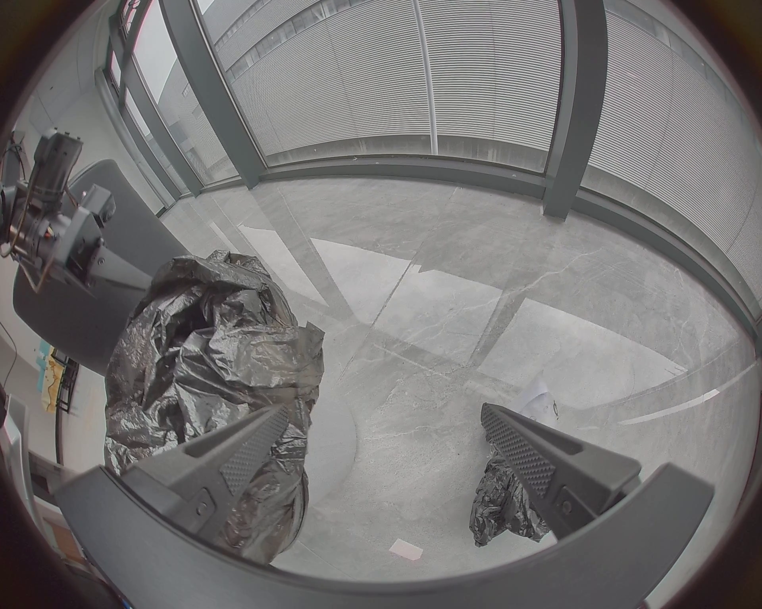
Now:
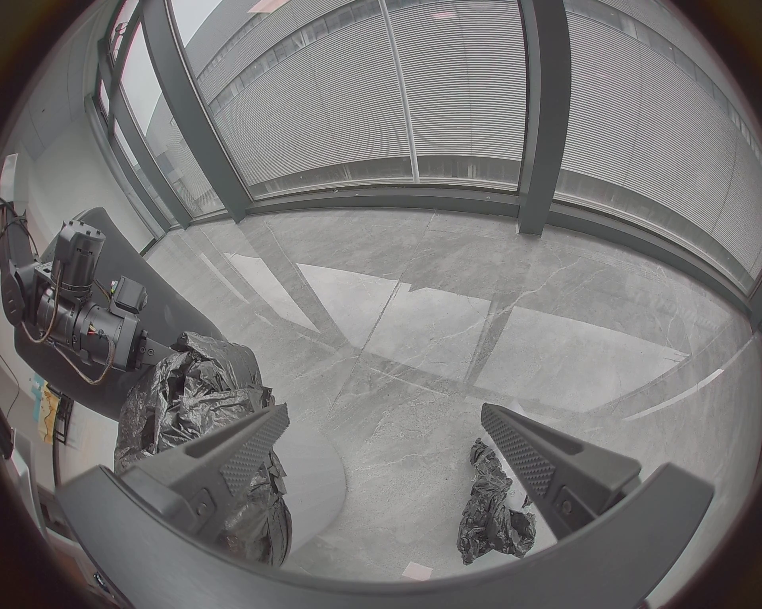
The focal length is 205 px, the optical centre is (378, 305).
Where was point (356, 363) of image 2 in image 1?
[370, 329]
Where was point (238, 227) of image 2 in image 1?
[251, 193]
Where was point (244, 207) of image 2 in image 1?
[258, 173]
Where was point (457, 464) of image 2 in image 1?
[470, 440]
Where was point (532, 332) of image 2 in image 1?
[553, 313]
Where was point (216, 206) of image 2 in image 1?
[228, 174]
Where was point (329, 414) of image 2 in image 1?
[339, 379]
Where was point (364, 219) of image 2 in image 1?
[384, 187]
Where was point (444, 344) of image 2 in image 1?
[464, 315]
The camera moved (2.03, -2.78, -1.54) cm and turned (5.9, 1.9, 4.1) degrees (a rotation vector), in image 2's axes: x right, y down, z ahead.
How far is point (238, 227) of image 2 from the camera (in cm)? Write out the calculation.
Same point in image 1: (251, 193)
Lens distortion: too large to triangulate
Estimated depth ≈ 102.9 cm
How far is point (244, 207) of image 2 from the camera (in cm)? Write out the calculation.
Same point in image 1: (258, 173)
Lens distortion: too large to triangulate
Estimated depth ≈ 107.7 cm
